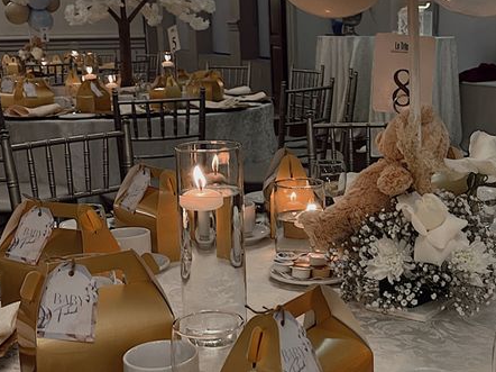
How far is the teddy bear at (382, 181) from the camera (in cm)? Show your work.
Endpoints: (441, 121), (319, 249)
Actual span ≈ 29.6 cm
Span in pixels = √((441 − 319)² + (249 − 121)²) = 177 px
Focal length ≈ 770 px
Depth = focal length × actual span ÷ span in pixels = 770 × 29.6 ÷ 177 = 128.8 cm
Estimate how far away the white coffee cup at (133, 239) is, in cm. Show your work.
Endpoints: (112, 234), (150, 234)
Actual span ≈ 7.3 cm
Span in pixels = 150 − 112 = 38 px
Depth = focal length × actual span ÷ span in pixels = 770 × 7.3 ÷ 38 = 147.9 cm
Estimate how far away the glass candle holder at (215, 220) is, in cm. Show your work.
Endpoints: (208, 141), (215, 313)
Actual span ≈ 26.3 cm
Span in pixels = √((215 − 208)² + (313 − 141)²) = 172 px
Depth = focal length × actual span ÷ span in pixels = 770 × 26.3 ÷ 172 = 117.7 cm
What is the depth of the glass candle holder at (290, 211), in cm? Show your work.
Endpoints: (296, 178), (296, 254)
Actual span ≈ 15.8 cm
Span in pixels = 254 − 178 = 76 px
Depth = focal length × actual span ÷ span in pixels = 770 × 15.8 ÷ 76 = 160.1 cm
